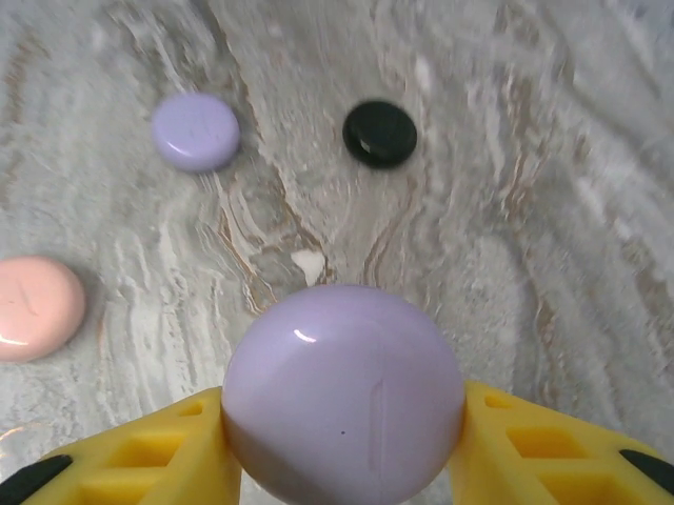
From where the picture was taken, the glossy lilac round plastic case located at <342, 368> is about 7.7 cm away.
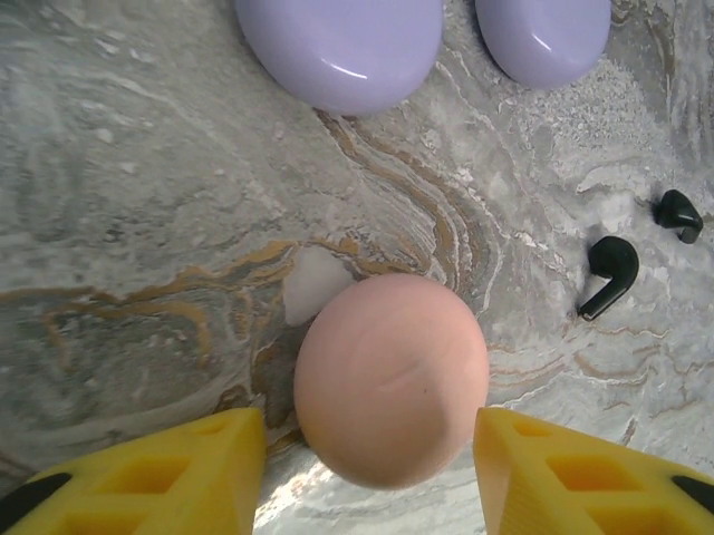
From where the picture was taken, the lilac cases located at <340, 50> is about 9.2 cm away.
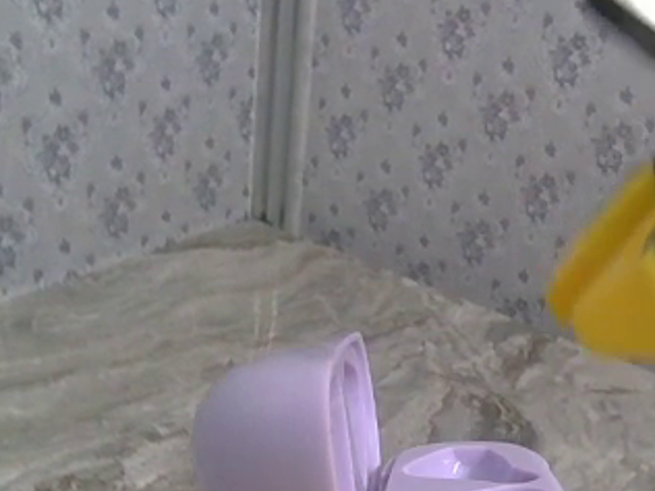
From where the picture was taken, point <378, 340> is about 67.7 cm away.
